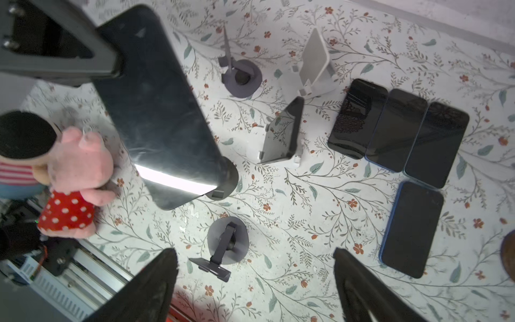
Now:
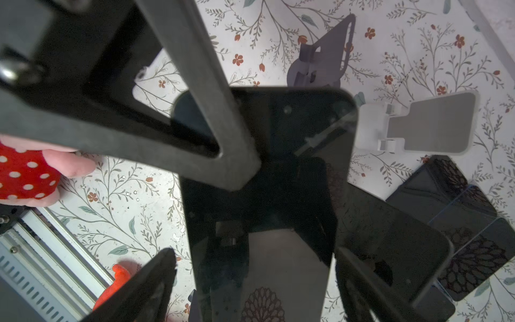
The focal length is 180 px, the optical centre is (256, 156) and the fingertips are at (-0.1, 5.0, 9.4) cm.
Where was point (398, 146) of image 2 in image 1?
[310, 87]
